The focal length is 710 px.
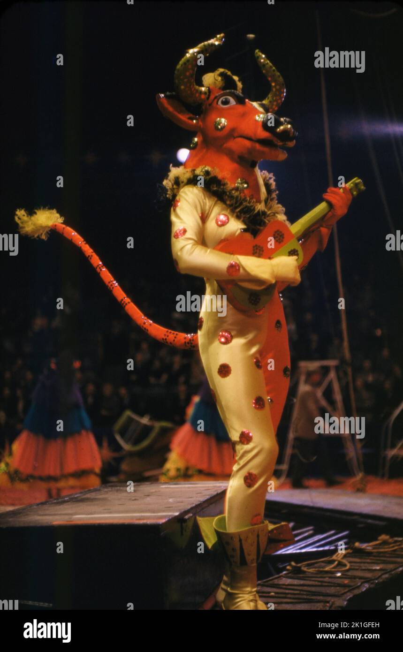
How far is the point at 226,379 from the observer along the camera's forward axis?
259 centimetres

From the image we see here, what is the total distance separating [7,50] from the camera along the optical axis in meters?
3.55

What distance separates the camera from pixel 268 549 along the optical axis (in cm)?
274

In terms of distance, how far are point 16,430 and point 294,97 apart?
309 cm

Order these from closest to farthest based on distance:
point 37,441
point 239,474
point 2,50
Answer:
point 239,474, point 2,50, point 37,441

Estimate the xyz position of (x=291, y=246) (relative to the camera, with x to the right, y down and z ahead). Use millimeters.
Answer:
(340, -302, 2662)

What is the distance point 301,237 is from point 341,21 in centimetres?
158

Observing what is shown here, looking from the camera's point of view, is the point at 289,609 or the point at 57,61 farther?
the point at 57,61

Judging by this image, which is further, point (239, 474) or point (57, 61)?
point (57, 61)

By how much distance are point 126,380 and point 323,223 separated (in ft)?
10.0

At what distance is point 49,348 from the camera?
16.8ft

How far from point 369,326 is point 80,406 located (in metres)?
2.36

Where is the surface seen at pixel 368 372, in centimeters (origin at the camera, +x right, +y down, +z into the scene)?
(138, 38, 587)

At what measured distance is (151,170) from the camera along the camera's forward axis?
14.7 ft

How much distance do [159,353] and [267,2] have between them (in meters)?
3.03

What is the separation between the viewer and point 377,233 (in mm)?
4754

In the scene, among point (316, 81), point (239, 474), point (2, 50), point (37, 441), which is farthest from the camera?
point (37, 441)

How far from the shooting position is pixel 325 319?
6.14 metres

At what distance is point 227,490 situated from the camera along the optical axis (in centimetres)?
267

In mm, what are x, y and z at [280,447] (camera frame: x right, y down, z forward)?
(700, 1082, 6273)

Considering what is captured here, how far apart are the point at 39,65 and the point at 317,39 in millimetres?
1513

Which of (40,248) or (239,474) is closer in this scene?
(239,474)

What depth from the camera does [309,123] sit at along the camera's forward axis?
4.36 meters
